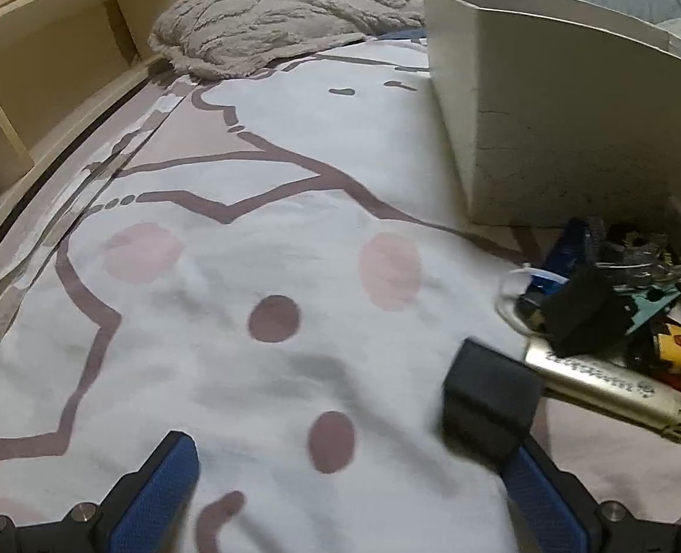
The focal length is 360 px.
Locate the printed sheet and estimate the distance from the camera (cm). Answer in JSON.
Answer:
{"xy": [171, 309], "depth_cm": 14.9}

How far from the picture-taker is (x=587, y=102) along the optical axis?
11.8 cm

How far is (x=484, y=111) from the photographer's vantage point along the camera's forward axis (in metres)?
0.14

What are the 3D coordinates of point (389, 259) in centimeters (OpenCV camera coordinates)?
(2.1, -0.8, 15.8)

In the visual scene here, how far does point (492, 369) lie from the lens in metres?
0.10

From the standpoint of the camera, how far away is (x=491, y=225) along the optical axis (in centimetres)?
18.0

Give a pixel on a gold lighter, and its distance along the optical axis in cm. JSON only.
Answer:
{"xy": [613, 392], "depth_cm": 9.8}

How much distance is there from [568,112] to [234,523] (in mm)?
203

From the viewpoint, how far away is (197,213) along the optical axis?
19.5 centimetres

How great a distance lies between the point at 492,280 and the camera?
0.15 metres

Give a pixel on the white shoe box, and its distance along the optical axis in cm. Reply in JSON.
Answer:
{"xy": [571, 163], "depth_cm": 14.3}

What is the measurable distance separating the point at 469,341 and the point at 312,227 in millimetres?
98

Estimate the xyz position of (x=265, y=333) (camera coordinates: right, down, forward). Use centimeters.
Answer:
(-2.9, 2.2, 13.7)

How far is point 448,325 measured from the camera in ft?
0.43

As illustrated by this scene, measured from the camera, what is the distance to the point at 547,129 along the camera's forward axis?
13.4 cm

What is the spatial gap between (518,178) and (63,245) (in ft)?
0.88

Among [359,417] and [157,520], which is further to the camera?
[359,417]

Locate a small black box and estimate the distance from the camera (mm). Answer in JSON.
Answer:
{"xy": [490, 401], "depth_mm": 91}

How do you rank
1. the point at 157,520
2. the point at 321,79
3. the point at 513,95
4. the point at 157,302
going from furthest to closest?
the point at 321,79 → the point at 157,302 → the point at 513,95 → the point at 157,520

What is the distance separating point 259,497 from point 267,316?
6.9 cm

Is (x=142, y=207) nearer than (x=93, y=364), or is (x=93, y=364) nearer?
(x=93, y=364)
